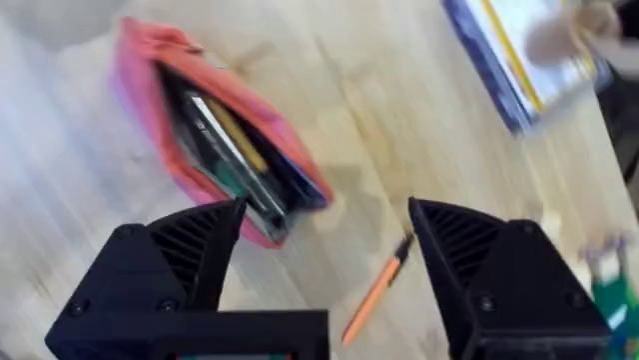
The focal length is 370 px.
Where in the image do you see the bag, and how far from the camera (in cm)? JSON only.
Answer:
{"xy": [216, 140], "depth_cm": 32.7}

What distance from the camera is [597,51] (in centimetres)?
34.7

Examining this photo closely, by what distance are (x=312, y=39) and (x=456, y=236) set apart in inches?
11.50

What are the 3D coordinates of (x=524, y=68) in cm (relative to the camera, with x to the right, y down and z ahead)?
(22.2, -11.7, 40.3)

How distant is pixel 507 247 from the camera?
0.132 meters

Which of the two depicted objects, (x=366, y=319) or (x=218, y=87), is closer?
(x=218, y=87)

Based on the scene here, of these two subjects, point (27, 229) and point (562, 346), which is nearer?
point (562, 346)

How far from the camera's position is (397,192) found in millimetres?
417

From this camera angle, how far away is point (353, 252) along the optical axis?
1.346 ft

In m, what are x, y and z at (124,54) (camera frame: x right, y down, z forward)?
(-0.159, -0.096, 0.291)

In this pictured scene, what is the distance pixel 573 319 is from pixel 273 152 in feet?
0.850

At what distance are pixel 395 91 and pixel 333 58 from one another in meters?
0.078

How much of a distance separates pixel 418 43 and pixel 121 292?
38.5 centimetres

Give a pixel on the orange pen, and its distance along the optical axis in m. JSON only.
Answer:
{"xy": [377, 290], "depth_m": 0.412}

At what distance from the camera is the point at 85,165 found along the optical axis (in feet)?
1.110

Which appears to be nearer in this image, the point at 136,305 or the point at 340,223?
the point at 136,305

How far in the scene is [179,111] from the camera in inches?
11.71

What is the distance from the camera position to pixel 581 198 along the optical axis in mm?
484

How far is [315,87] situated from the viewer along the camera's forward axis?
38.4 centimetres
